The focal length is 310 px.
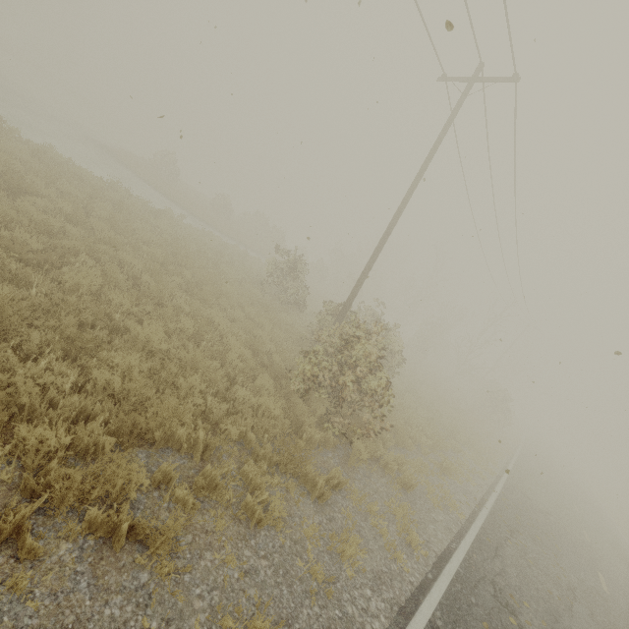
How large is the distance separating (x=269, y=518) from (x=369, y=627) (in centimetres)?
184

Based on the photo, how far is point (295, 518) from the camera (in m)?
4.95

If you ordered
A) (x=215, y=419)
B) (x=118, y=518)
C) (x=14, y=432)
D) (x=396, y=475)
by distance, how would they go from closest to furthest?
(x=118, y=518) → (x=14, y=432) → (x=215, y=419) → (x=396, y=475)

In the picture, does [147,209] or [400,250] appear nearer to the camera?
[147,209]

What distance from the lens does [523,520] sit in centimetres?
1092

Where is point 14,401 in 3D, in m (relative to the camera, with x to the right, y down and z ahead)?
(-3.61, 1.05, 3.78)

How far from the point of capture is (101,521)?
10.3 feet

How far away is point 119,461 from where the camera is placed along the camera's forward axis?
10.7ft

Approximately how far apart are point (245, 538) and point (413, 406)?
11.8m

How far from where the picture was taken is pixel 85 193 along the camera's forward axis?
1161 centimetres

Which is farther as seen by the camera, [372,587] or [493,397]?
[493,397]

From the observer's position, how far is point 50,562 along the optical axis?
2.78m

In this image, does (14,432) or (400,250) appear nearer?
(14,432)

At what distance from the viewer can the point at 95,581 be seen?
2.86 metres

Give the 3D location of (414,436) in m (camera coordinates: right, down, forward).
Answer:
(3.55, 4.36, 11.20)

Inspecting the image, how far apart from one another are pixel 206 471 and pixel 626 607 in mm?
14301

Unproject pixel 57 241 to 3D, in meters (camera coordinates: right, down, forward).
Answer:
(-5.72, -1.63, 7.00)

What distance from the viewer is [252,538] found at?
4195 mm

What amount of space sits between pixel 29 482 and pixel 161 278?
6.34 m

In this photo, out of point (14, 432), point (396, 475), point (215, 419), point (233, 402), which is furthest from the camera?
point (396, 475)

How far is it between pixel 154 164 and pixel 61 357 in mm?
29551
